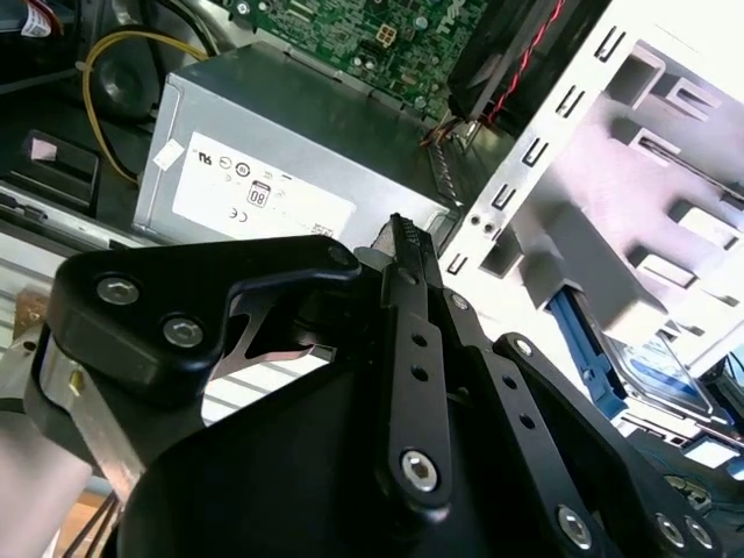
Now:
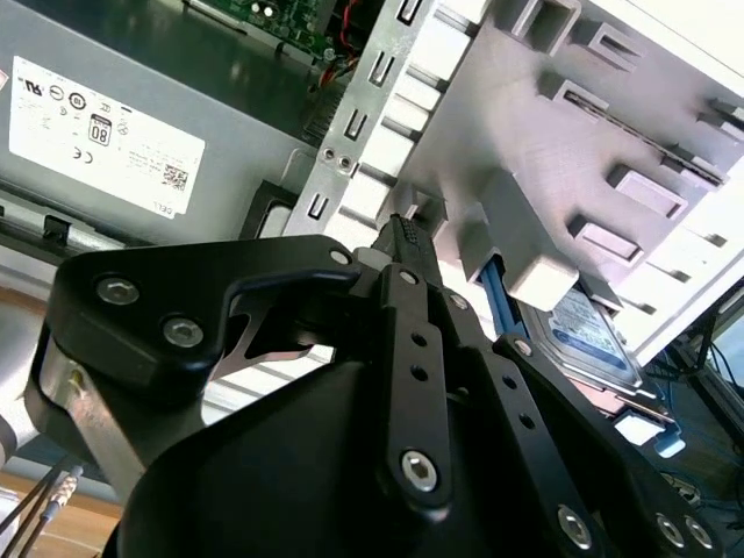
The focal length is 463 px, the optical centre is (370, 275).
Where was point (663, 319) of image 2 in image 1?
[712, 341]
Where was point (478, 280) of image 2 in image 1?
[547, 308]
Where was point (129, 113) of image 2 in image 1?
[288, 180]
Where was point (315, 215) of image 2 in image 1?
[453, 271]
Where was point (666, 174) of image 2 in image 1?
[726, 210]
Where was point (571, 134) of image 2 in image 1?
[638, 173]
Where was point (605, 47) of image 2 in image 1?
[681, 98]
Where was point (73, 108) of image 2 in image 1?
[238, 176]
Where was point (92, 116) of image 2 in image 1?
[253, 182]
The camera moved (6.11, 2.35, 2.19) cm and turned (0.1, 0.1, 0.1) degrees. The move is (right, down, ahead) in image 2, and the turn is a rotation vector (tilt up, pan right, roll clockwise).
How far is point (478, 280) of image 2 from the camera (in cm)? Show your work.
In image 1: (547, 308)
Lens distortion: small
With the camera's turn undone = (547, 308) rotated by (-0.1, -0.1, -0.1) degrees = (546, 308)
Parallax in x = 546 − 478 = 68 px
Pixels from centre = 546 − 370 = 176 px
Depth = (focal length × move right − pixels from centre × move ahead) ÷ parallax = (463 × 6.11 − 176 × 2.19) ÷ 68 = (2828.93 − 385.44) ÷ 68 = 2443.49 ÷ 68 = 35.9 cm
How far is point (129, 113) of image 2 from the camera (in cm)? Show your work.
In image 1: (288, 180)
Lens distortion: small
With the camera's turn undone = (288, 180) rotated by (-0.1, -0.1, -0.1) degrees = (287, 181)
Parallax in x = 287 − 129 = 158 px
Pixels from centre = 287 − 370 = -83 px
Depth = (focal length × move right − pixels from centre × move ahead) ÷ parallax = (463 × 6.11 − (-83) × 2.19) ÷ 158 = (2828.93 − (-181.77)) ÷ 158 = 3010.7 ÷ 158 = 19.1 cm
